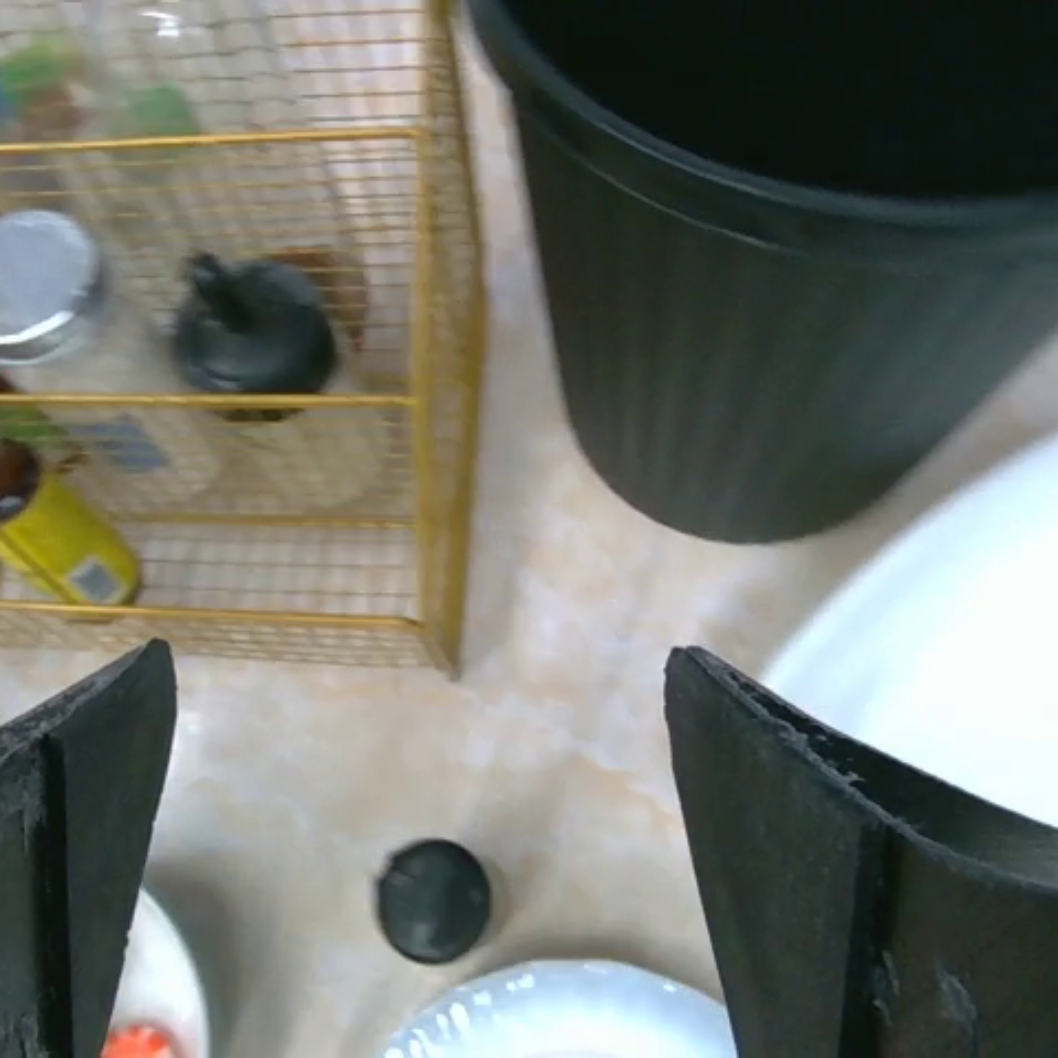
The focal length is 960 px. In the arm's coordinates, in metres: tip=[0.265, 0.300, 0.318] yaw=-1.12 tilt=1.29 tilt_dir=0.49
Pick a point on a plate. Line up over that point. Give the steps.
Plate: pixel (556, 1008)
Where the gripper would land: (520, 855)
Error right in the picture ≈ 0.013 m
Error up in the picture ≈ -0.061 m
Picture right, in the arm's axes = (cos(yaw), sin(yaw)) = (cos(-1.12), sin(-1.12)) = (0.436, -0.900)
Picture up, in the arm's axes = (-sin(yaw), cos(yaw)) = (0.900, 0.436)
Move = error right × picture right + error up × picture up = 0.013 × (0.436, -0.900) + (-0.061) × (0.900, 0.436) = (-0.049, -0.038) m
Goal = tip + move = (0.265, 0.300) + (-0.049, -0.038) = (0.216, 0.262) m
Length of the move = √((-0.049)² + (-0.038)²) = 0.062 m
Lined up before moving (within 0.02 m)? 0.062 ≥ 0.02, so no
